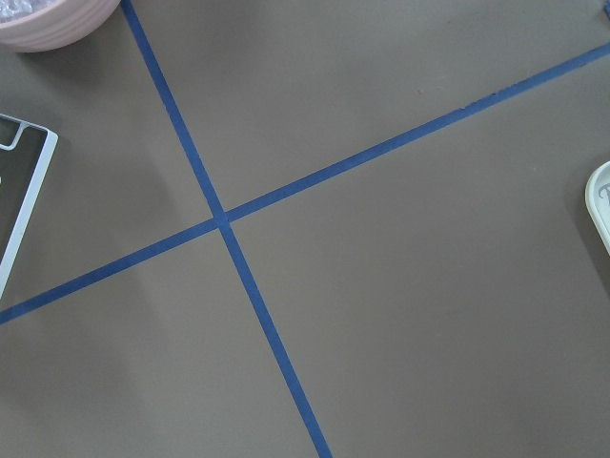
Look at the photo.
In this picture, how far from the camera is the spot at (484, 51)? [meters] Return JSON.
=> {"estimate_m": 0.398}
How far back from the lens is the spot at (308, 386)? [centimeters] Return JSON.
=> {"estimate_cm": 36.8}
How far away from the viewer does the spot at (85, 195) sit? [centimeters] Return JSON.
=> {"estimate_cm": 37.8}
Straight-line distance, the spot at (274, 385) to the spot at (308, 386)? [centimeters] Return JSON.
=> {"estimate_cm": 2.8}
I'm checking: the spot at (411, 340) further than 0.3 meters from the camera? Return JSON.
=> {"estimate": true}
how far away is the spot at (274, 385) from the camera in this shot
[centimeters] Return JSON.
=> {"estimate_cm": 36.8}
